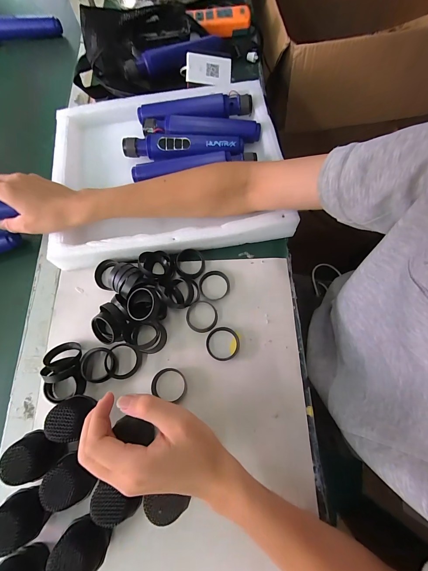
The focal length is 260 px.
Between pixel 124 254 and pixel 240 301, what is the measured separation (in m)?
0.18

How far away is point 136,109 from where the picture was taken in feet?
1.44

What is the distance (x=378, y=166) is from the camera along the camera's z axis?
250mm

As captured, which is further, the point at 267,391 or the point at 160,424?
the point at 267,391

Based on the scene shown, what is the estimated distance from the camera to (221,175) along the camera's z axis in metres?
0.34

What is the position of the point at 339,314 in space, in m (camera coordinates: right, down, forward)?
(0.190, 0.043, 0.385)

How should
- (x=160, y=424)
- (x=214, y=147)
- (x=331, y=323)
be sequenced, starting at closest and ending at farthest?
(x=160, y=424) < (x=214, y=147) < (x=331, y=323)

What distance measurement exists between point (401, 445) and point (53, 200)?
1.617 feet

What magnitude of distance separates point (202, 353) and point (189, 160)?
286 millimetres

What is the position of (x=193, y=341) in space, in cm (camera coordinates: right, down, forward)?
(-2.8, 7.7, 34.9)

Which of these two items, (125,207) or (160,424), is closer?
(160,424)

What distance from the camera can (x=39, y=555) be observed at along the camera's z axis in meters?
0.26

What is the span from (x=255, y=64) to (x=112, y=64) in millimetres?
287

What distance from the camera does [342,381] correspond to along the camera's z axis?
376 millimetres

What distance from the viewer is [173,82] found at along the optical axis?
50.1 centimetres

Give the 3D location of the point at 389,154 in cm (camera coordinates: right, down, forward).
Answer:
(16.7, -12.4, 24.4)

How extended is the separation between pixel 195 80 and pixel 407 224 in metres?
0.43

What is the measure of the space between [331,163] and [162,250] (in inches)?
9.36

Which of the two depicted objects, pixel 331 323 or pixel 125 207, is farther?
pixel 331 323

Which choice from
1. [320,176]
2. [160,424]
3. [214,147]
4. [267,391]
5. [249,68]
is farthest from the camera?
[249,68]

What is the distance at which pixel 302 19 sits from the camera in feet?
2.53

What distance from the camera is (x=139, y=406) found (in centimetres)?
21.9

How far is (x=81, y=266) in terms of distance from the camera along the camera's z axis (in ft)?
1.24
